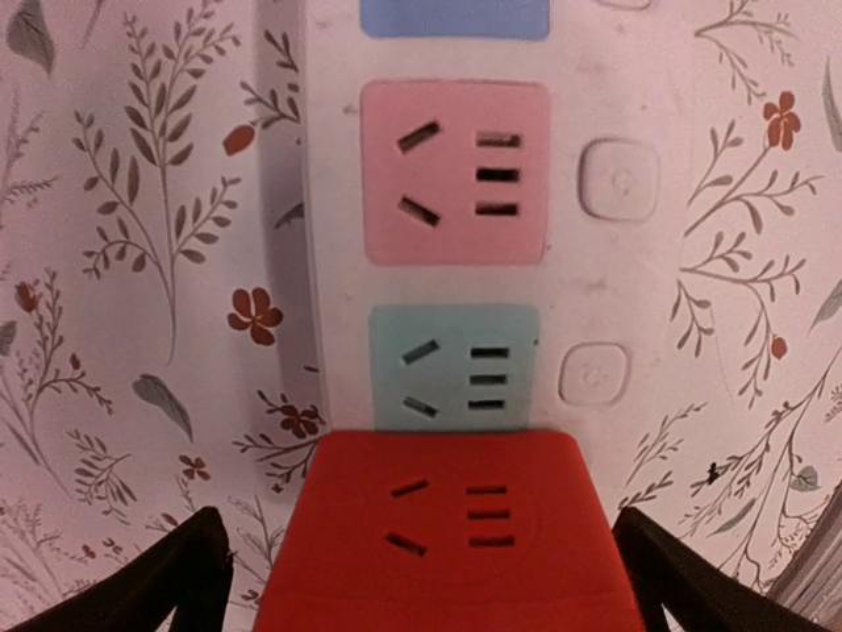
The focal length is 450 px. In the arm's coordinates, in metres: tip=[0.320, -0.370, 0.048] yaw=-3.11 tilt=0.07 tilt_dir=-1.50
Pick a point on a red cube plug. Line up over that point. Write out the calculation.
Red cube plug: pixel (447, 535)
Where the gripper would land: (419, 432)
Gap right in the picture ≈ 0.005 m
Gap up in the picture ≈ 0.023 m, after correcting for the viewing angle (in raw pixels, the point is below the landing spot)
Picture right, in the arm's axes = (cos(yaw), sin(yaw)) = (cos(-3.11), sin(-3.11)) = (-1.000, -0.032)
Picture up, in the arm's axes = (-sin(yaw), cos(yaw)) = (0.032, -1.000)
Move = gap right × picture right + gap up × picture up = 0.005 × (-1.000, -0.032) + 0.023 × (0.032, -1.000) = (-0.004, -0.023) m
Goal = tip + move = (0.320, -0.370) + (-0.004, -0.023) = (0.316, -0.393) m
Distance to move = √((-0.004)² + (-0.023)²) = 0.023 m
Lined up before moving (within 0.02 m)? 0.023 ≥ 0.02, so no
